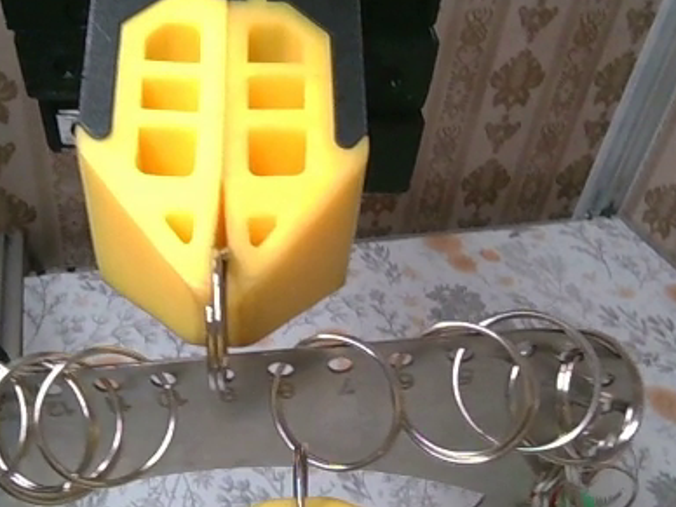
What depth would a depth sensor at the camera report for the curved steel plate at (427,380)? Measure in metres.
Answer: 0.111 m
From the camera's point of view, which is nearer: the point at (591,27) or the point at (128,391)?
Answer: The point at (128,391)
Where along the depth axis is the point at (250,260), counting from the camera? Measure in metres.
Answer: 0.108 m
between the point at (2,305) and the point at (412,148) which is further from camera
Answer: The point at (2,305)
